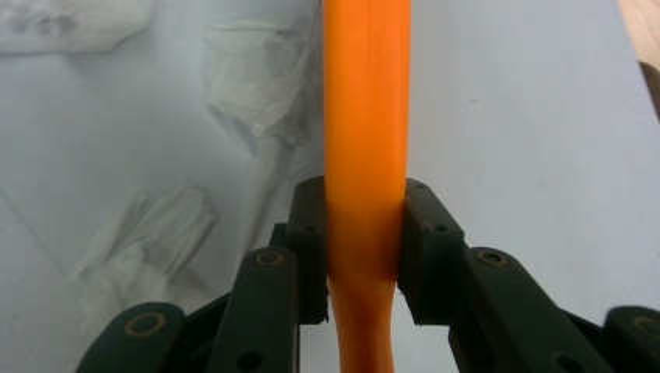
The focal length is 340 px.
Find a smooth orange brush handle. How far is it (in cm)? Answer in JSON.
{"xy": [368, 24], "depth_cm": 8.0}
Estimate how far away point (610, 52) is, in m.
0.177
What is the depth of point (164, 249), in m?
0.142
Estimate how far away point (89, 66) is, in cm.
13.0
